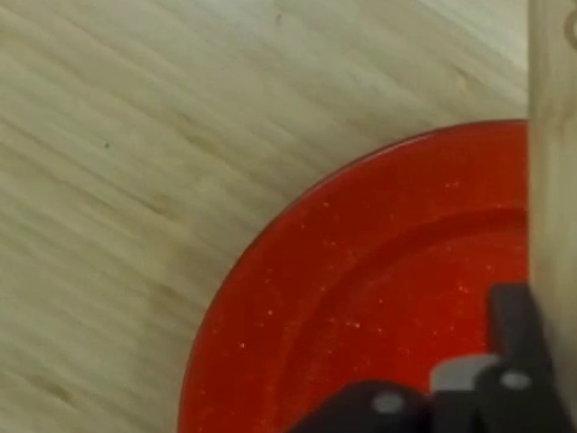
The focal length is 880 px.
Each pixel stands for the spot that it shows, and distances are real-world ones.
[request] How much is the distance from the spot at pixel (0, 137) to the spot at pixel (501, 136)? Use a full sentence.
[reply] Measured in 3D, the distance from the spot at pixel (0, 137) to the spot at pixel (501, 136) is 19.2 cm.
[request] Straight-line distance, the spot at pixel (432, 170) to the spot at pixel (367, 377)? Use a full sentence.
[reply] The segment joining the spot at pixel (432, 170) and the spot at pixel (367, 377) has a length of 9.1 cm.
[request] How far is the spot at pixel (0, 137) from where the picture was taken? Use a full sentence.
[reply] The camera sees the spot at pixel (0, 137) at a depth of 36.4 cm.
[request] please estimate depth for the spot at pixel (367, 377)
Use a full sentence.
[reply] The depth of the spot at pixel (367, 377) is 35.5 cm.
[request] In this picture, how far from the camera is the spot at pixel (435, 278)? Use a full sentence.
[reply] The distance from the camera to the spot at pixel (435, 278) comes out to 34.4 cm.
[request] Work out how far the spot at pixel (149, 202) is from the camera's viewpoint. Use a full sentence.
[reply] Looking through the camera, the spot at pixel (149, 202) is about 36.1 cm away.
[request] What depth would a depth sensor at the camera report for the spot at pixel (182, 28)? Use a full sentence.
[reply] By my estimate, the spot at pixel (182, 28) is 34.9 cm from the camera.
[request] Is the spot at pixel (501, 136) less than 60 cm from the camera? (yes/no)
[reply] yes
